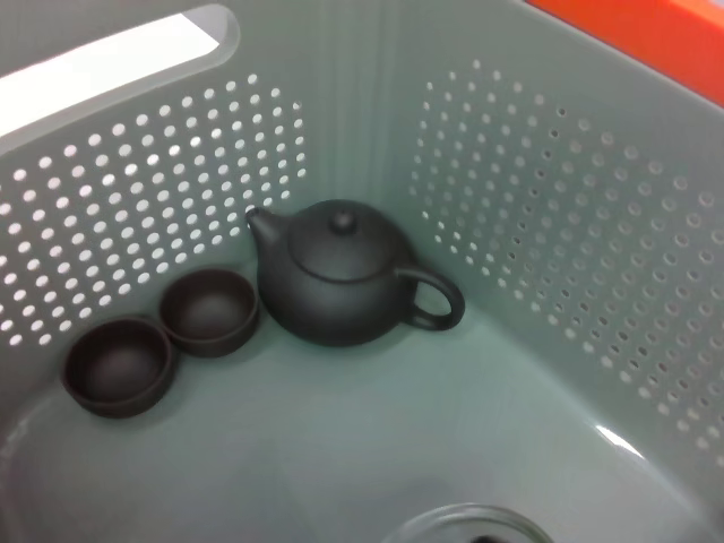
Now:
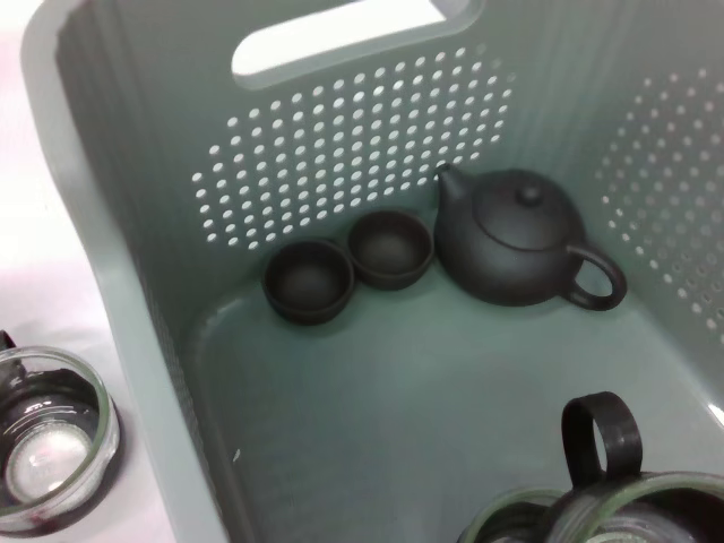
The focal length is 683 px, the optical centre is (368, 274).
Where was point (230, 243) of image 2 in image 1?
[12, 343]
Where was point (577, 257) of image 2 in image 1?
[409, 279]
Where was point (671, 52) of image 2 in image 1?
[442, 51]
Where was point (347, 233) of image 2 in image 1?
[158, 304]
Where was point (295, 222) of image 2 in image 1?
[93, 303]
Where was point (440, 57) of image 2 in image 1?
[209, 94]
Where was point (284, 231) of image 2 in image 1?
[81, 316]
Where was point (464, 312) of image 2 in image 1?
[307, 363]
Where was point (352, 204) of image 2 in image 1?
[159, 270]
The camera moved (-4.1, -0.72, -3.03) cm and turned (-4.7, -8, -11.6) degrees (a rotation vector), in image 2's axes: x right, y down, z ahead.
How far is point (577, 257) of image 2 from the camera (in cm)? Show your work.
Match in image 1: (409, 279)
Lens distortion: small
Corrected for the turn = (409, 279) rotated by (4.7, 8, 11.6) degrees = (510, 241)
Parallax in x = 510 - 577 = -67 px
Pixels from centre = 510 - 368 = 142 px
Depth = (focal length × move right - pixels from centre × move ahead) / parallax = (683 × (-4.1) - 142 × (-3.03)) / (-67) = (-2800.3 - (-430.26)) / (-67) = -2370.04 / (-67) = 35.4 cm
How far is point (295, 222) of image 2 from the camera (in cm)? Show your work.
Match in image 1: (93, 303)
Lens distortion: small
Corrected for the turn = (93, 303) rotated by (4.7, 8, 11.6) degrees = (203, 203)
Parallax in x = 203 - 295 = -92 px
Pixels from centre = 203 - 368 = -165 px
Depth = (focal length × move right - pixels from centre × move ahead) / parallax = (683 × (-4.1) - (-165) × (-3.03)) / (-92) = (-2800.3 - 499.95) / (-92) = -3300.25 / (-92) = 35.9 cm
